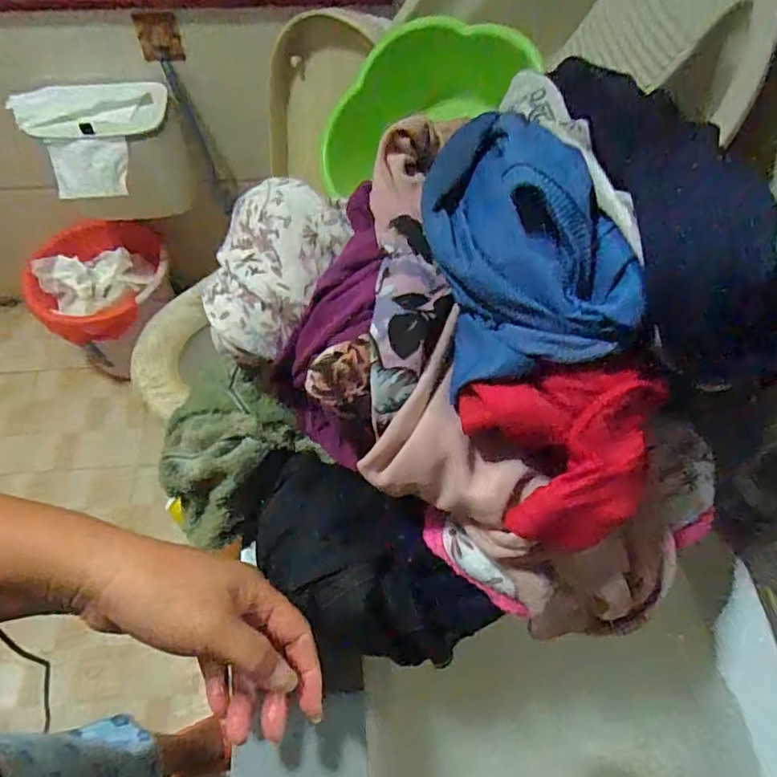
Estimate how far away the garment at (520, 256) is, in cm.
29.6
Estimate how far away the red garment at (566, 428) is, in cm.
27.9
